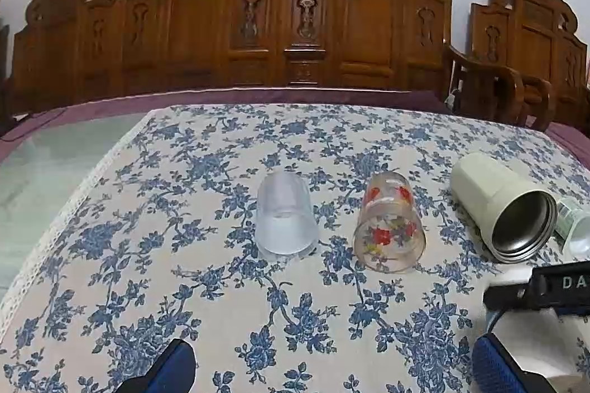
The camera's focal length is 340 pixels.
The frosted plastic cup at pixel (284, 220) — real length? Use a full sentence.
=> The longest measurement of the frosted plastic cup at pixel (284, 220) is around 87 mm.
If I'm looking through this camera, how far away is the flowered tablecloth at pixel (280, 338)? Use a full sentence.
=> In camera coordinates, the flowered tablecloth has a depth of 256 mm.
I want to know how far the cream steel-lined tumbler is from the camera. Use a full sentence.
=> Seen from the camera, the cream steel-lined tumbler lies at a depth of 305 mm.
What is the distance between the camera and the small green-and-white cup at pixel (579, 225)? Use a full sentence.
=> The camera is separated from the small green-and-white cup at pixel (579, 225) by 356 mm.
Is the frosted plastic cup at pixel (284, 220) more than 38 mm in width? (Y/N)
=> Y
How far apart are the small green-and-white cup at pixel (579, 225) and the flowered tablecloth in real space, point to point? Use a full sentence.
=> The distance from the small green-and-white cup at pixel (579, 225) to the flowered tablecloth is 379 mm.
